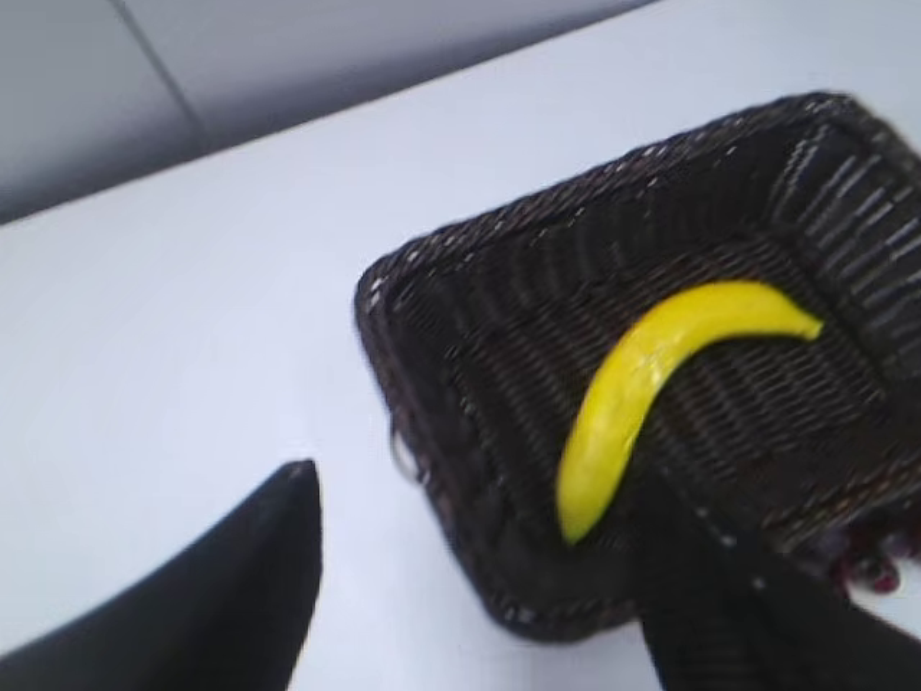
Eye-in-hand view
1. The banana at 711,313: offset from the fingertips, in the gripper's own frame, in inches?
5 inches to the right, 2 inches down, 10 inches forward.
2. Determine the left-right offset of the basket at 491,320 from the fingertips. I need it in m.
0.01 metres to the right.
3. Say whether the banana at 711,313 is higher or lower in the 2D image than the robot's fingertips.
Higher.
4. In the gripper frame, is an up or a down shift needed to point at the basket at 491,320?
Down.
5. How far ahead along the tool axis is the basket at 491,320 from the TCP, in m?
0.29 metres.
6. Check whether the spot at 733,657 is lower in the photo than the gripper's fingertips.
Yes.
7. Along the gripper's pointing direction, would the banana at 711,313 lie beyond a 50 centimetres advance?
No.
